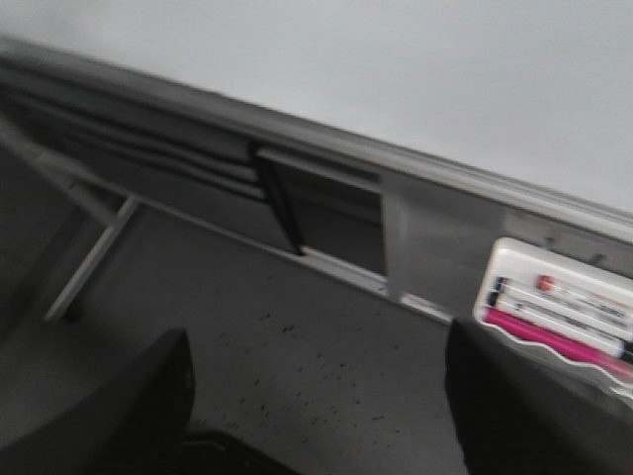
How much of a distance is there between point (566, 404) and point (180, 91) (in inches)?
14.91

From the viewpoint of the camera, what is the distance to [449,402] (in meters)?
0.111

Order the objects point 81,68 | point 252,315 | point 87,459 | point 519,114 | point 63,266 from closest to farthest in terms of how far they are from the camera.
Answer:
point 87,459
point 519,114
point 81,68
point 252,315
point 63,266

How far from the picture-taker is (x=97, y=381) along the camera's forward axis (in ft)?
3.822

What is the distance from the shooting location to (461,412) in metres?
0.104

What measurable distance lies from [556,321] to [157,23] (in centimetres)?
40.3

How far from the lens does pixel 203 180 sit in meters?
0.619

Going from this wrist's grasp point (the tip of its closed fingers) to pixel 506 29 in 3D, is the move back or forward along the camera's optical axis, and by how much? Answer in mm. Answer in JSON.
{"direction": "forward", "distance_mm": 154}

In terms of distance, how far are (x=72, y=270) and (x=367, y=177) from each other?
107.9 centimetres

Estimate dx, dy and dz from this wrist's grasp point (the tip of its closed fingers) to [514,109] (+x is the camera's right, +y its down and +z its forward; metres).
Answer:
(0.115, -0.102, 0.172)

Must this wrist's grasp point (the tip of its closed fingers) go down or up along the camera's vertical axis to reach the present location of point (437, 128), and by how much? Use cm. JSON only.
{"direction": "up", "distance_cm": 9.6}

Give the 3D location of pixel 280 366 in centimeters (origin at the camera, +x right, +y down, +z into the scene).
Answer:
(-9.2, 31.8, 110.5)

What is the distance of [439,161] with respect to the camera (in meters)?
0.327

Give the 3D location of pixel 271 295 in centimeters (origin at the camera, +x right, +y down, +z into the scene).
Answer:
(-12.1, 16.8, 118.7)

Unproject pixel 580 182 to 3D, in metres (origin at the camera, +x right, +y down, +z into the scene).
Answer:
(0.156, -0.027, 0.295)

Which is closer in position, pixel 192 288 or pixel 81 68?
pixel 81 68

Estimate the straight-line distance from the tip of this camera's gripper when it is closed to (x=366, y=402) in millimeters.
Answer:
989

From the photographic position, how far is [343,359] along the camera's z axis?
109.1cm

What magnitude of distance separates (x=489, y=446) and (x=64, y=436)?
2.84 inches

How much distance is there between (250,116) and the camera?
0.376 meters

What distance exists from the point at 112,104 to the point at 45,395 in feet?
3.002

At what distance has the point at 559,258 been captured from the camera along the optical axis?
0.425 metres

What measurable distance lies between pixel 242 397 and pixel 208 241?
407 mm

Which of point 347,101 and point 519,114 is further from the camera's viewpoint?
point 347,101

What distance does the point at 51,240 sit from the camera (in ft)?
3.946

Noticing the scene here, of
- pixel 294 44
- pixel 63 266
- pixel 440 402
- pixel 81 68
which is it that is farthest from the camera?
pixel 63 266

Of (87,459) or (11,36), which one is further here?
(11,36)
